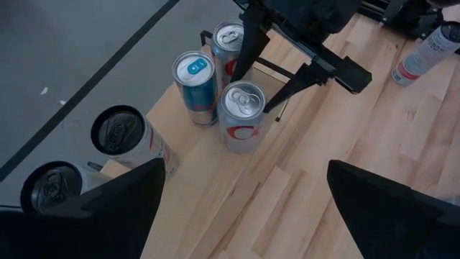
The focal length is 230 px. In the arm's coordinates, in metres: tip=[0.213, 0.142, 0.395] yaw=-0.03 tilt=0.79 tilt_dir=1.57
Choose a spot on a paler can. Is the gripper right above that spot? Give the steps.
Paler can: at (241, 101)
Where the gripper would land: (243, 225)
Error right in the image ≈ -0.002 m
Error up in the image ≈ 0.131 m
Image right, in the arm's axes = (cos(yaw), sin(yaw)) = (cos(-0.03), sin(-0.03)) = (1.000, -0.030)
Image up, in the arm's axes = (-sin(yaw), cos(yaw)) = (0.030, 1.000)
Move = error right × image right + error up × image up = -0.002 × (1.000, -0.030) + 0.131 × (0.030, 1.000) = (0.002, 0.131) m
Goal = tip + move = (0.213, 0.142) + (0.002, 0.131) = (0.215, 0.273) m
Distance to move = √(0.002² + 0.131²) = 0.131 m
Lined up (within 0.02 m)? 0.131 ≥ 0.02, so no
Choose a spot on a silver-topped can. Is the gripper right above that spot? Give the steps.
Silver-topped can: at (228, 32)
Where the gripper would land: (243, 225)
Error right in the image ≈ -0.018 m
Error up in the image ≈ 0.230 m
Image right, in the arm's axes = (cos(yaw), sin(yaw)) = (cos(-0.03), sin(-0.03)) = (1.000, -0.030)
Image up, in the arm's axes = (-sin(yaw), cos(yaw)) = (0.030, 1.000)
Move = error right × image right + error up × image up = -0.018 × (1.000, -0.030) + 0.230 × (0.030, 1.000) = (-0.011, 0.231) m
Goal = tip + move = (0.213, 0.142) + (-0.011, 0.231) = (0.202, 0.373) m
Distance to move = √((-0.011)² + 0.231²) = 0.231 m
Lined up (within 0.02 m)? 0.231 ≥ 0.02, so no
